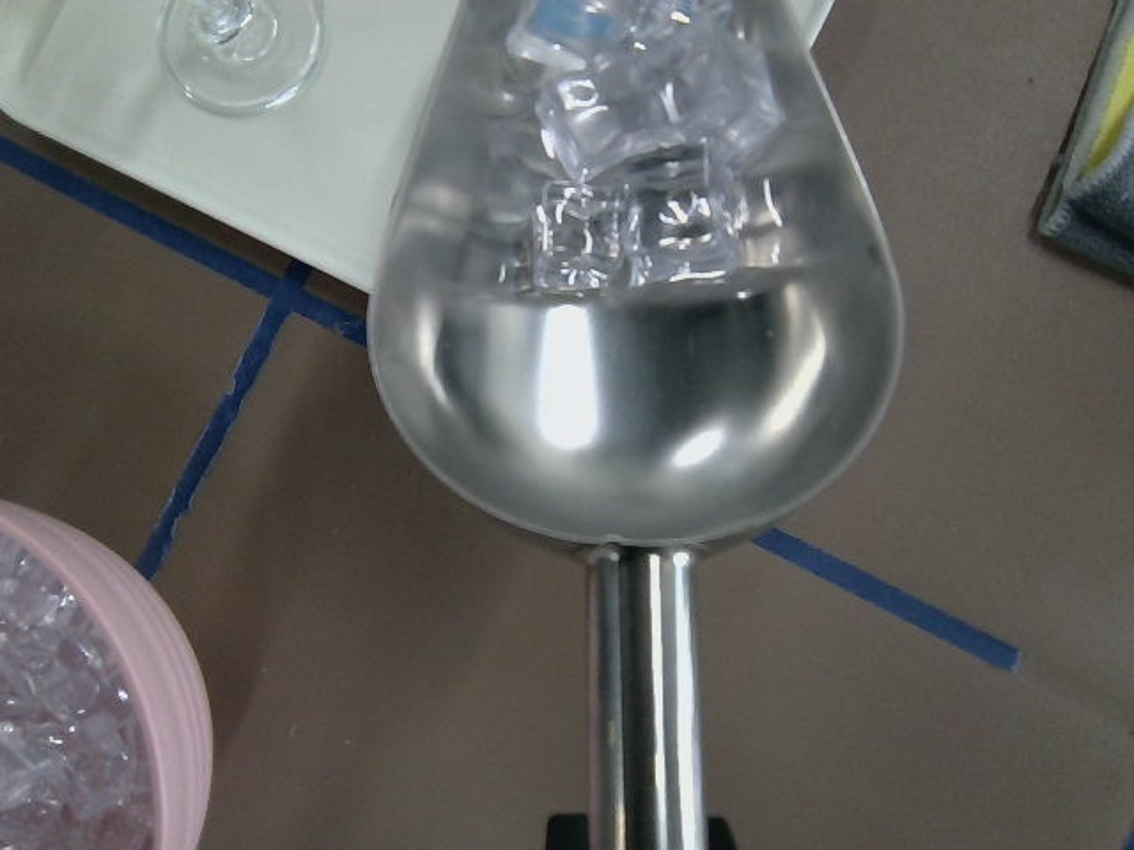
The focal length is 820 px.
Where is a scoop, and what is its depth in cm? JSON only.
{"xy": [640, 425], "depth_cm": 13.2}
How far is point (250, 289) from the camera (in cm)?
33.8
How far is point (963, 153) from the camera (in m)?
0.324
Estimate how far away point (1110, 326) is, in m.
0.318
